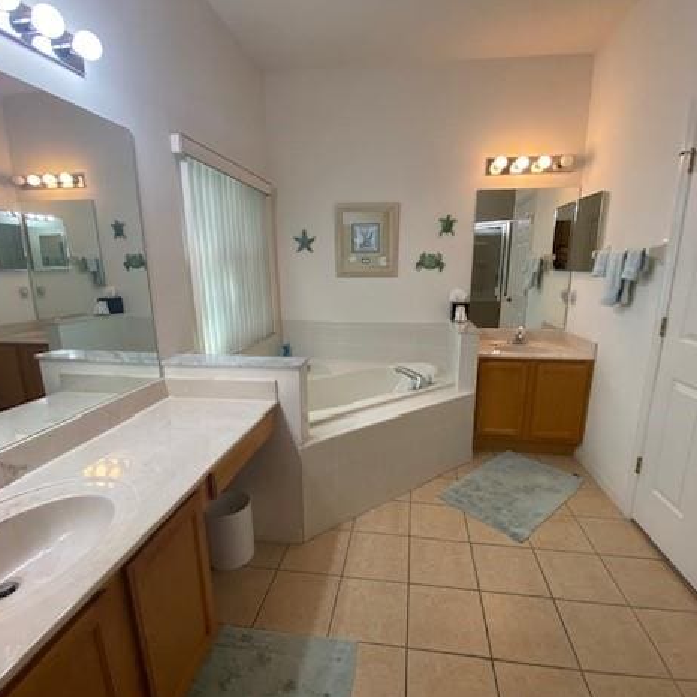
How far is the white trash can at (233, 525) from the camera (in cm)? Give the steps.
Endpoints: (227, 491), (234, 570)
Physical size ≈ 36.8 cm
Apparent size = sqrt((234 - 227)^2 + (570 - 491)^2) = 79 px
Focal length ≈ 390 px
Distance = focal length * physical size / apparent size = 390 * 36.8 / 79 = 181.7 cm
